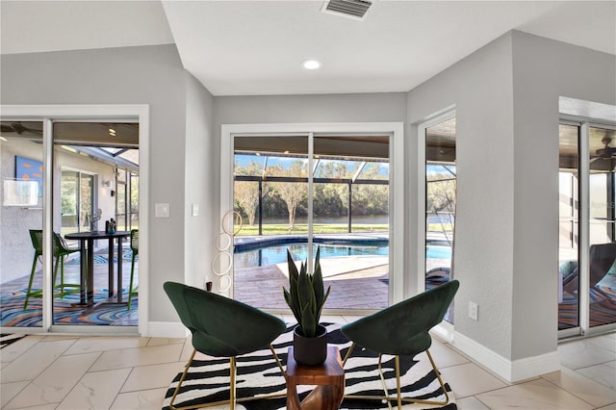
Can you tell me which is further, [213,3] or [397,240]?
[397,240]

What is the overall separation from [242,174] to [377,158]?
5.12 feet

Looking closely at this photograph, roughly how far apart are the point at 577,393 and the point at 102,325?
381 centimetres

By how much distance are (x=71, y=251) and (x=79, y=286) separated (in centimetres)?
36

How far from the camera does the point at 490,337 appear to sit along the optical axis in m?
2.35

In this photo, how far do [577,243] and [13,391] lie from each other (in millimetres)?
4592

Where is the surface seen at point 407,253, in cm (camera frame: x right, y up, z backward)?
(109, -53, -344)

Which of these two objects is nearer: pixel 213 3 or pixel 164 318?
pixel 213 3

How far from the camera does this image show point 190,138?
2959 mm

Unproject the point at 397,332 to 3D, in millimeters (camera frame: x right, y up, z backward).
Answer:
(472, -676, -1673)

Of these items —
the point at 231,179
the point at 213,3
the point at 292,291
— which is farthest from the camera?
the point at 231,179

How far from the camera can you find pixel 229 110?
11.6ft

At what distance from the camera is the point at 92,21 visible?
2.55 m

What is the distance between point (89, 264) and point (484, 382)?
3.59 metres

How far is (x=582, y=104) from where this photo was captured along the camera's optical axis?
2.48 meters

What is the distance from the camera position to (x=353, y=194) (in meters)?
3.59

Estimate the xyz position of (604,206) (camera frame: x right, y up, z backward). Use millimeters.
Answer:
(2845, -14, -3025)

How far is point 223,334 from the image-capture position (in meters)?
1.67

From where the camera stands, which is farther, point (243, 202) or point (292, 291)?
point (243, 202)

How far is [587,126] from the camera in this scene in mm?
2896

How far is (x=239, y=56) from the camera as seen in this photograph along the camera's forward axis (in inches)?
102

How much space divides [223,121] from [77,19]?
147 cm

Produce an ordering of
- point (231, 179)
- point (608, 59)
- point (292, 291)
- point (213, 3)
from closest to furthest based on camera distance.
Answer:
point (292, 291)
point (213, 3)
point (608, 59)
point (231, 179)
